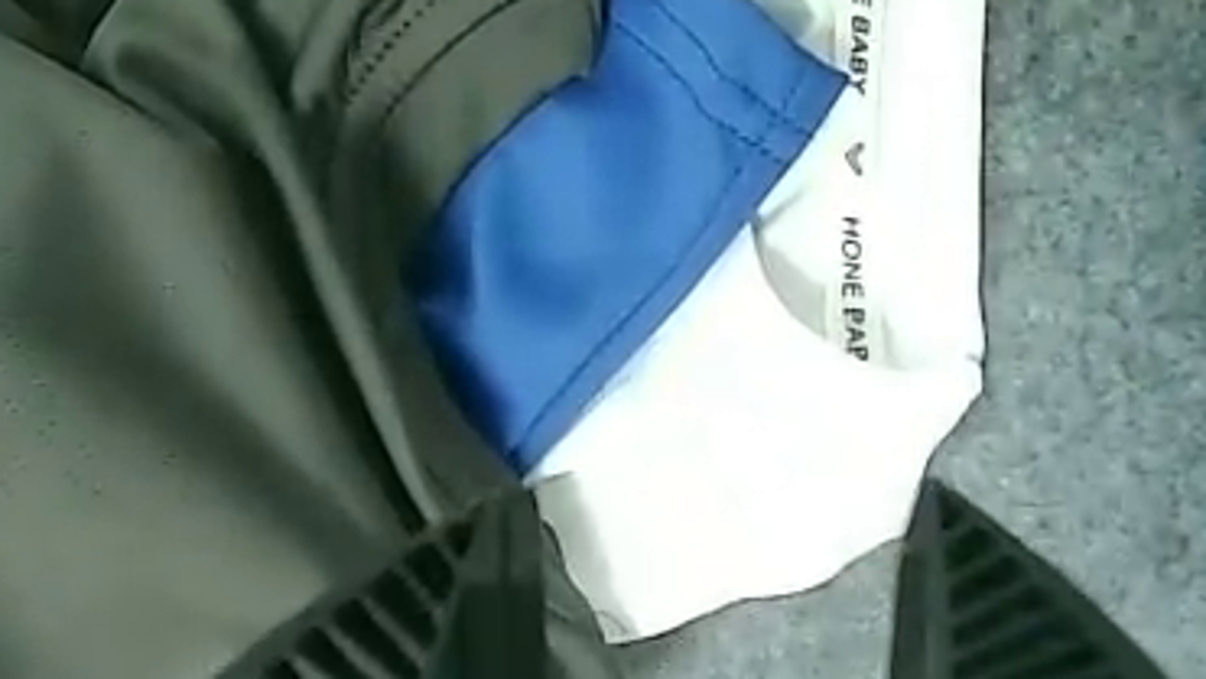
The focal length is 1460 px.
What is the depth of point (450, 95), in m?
0.25
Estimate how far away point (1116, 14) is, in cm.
24.4
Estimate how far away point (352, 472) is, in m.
0.22
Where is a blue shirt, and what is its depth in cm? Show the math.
Location: (596, 183)
Endpoints: (507, 135), (701, 278)
Apparent size = √((701 - 507)² + (278 - 135)²) = 241 px
Physical size ≈ 4.1 cm
Depth = focal length × physical size / apparent size = 1460 × 4.1 / 241 = 24.8 cm
